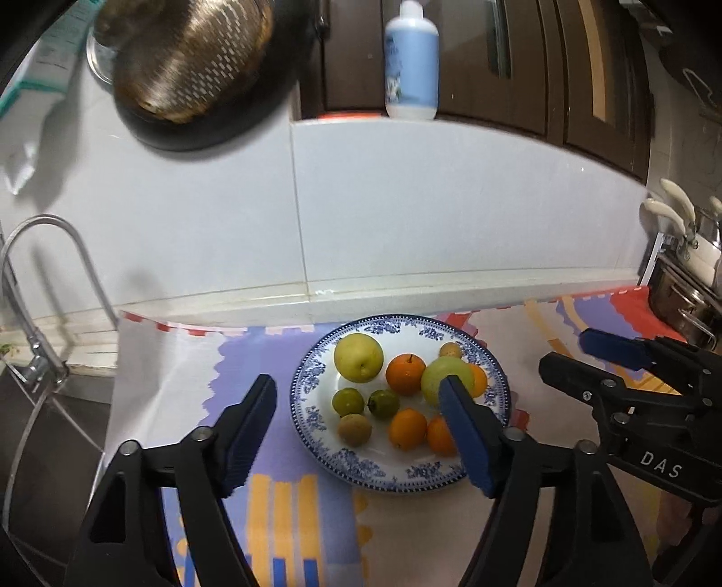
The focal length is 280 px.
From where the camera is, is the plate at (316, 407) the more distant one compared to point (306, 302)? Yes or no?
no
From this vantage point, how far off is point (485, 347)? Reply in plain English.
Maybe 31.6 cm.
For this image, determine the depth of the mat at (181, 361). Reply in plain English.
I'd estimate 29.6 cm.
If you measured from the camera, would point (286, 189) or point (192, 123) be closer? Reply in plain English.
Point (192, 123), I think.
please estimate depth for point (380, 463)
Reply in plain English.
20.0 cm or so.
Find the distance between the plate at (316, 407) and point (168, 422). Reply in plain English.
roughly 16.9 cm
